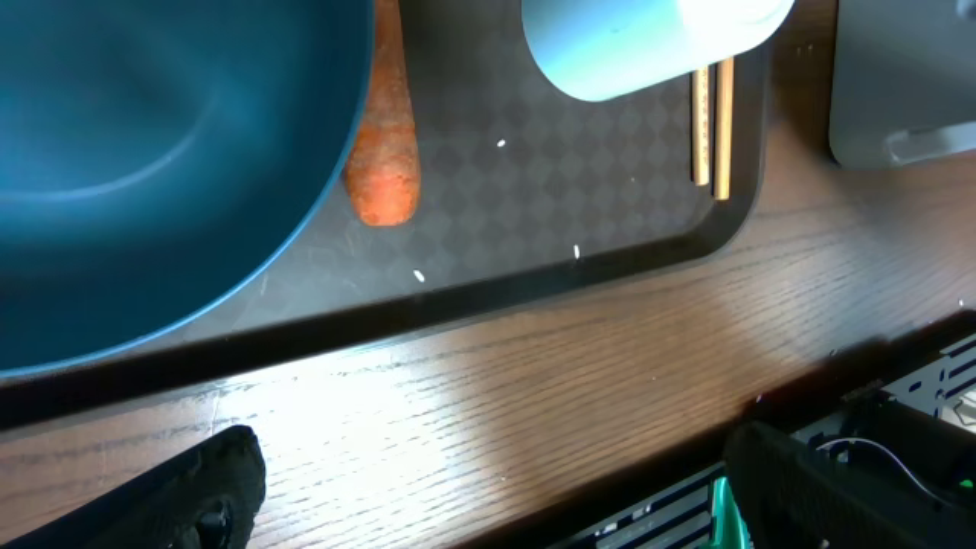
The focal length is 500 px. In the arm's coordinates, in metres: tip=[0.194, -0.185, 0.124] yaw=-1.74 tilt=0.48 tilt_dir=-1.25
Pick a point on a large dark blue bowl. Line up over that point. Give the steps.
Large dark blue bowl: pixel (180, 101)
Spot straight below the gripper: (360, 289)
Offset right in the image ≈ -0.058 m
Offset up in the image ≈ 0.073 m
Image right, in the arm's axes = (cos(yaw), sin(yaw)) = (cos(-1.74), sin(-1.74)) = (-0.168, -0.986)
Image up, in the arm's axes = (-sin(yaw), cos(yaw)) = (0.986, -0.168)
Move = offset right × image right + offset up × image up = -0.058 × (-0.168, -0.986) + 0.073 × (0.986, -0.168) = (0.082, 0.045) m
New position = tip + move = (0.194, -0.185) + (0.082, 0.045) = (0.276, -0.140) m
Length of the move = √(0.082² + 0.045²) = 0.094 m
Lined up before the move (within 0.02 m)? 0.094 ≥ 0.02, so no
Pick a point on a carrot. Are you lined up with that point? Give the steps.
Carrot: pixel (385, 159)
Spot straight below the gripper: (360, 289)
Offset right in the image ≈ 0.006 m
Offset up in the image ≈ 0.054 m
Image right, in the arm's axes = (cos(yaw), sin(yaw)) = (cos(-1.74), sin(-1.74)) = (-0.168, -0.986)
Image up, in the arm's axes = (-sin(yaw), cos(yaw)) = (0.986, -0.168)
Move = offset right × image right + offset up × image up = 0.006 × (-0.168, -0.986) + 0.054 × (0.986, -0.168) = (0.052, -0.015) m
New position = tip + move = (0.194, -0.185) + (0.052, -0.015) = (0.246, -0.200) m
Length of the move = √(0.052² + (-0.015)²) = 0.054 m
Lined up (within 0.02 m)? 0.054 ≥ 0.02, so no
